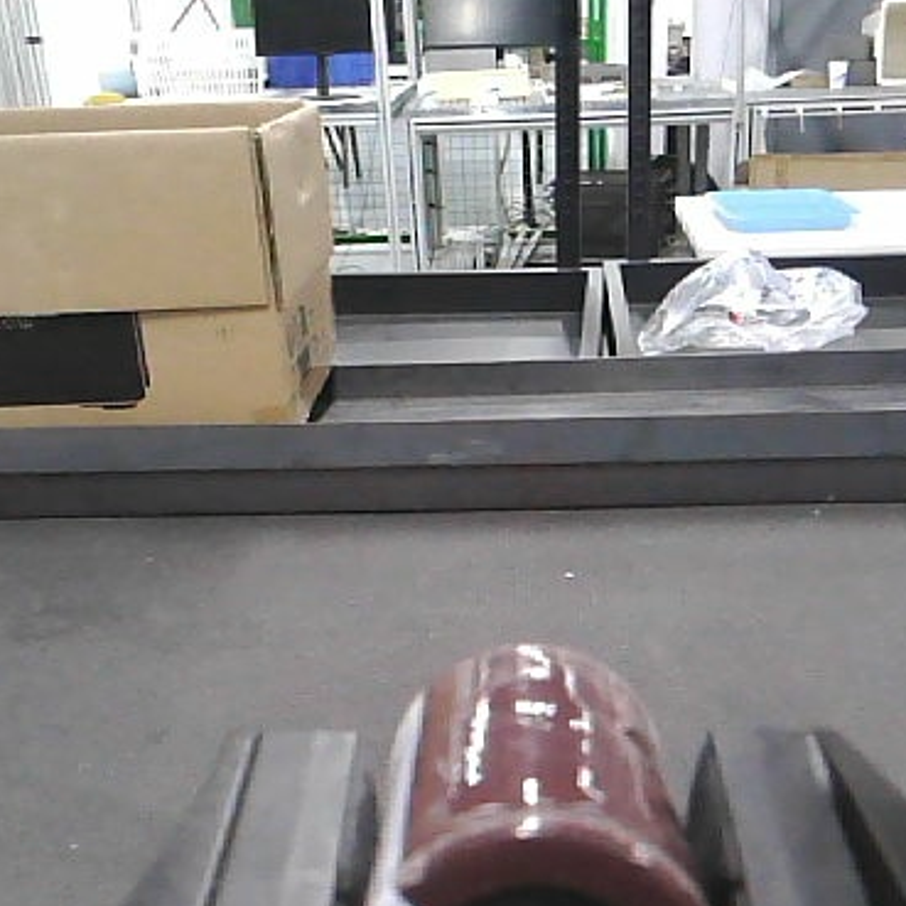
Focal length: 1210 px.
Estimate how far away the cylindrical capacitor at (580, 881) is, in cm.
8.9
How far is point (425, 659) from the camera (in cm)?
74.5
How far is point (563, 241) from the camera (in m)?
1.813
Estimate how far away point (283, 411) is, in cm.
95.9
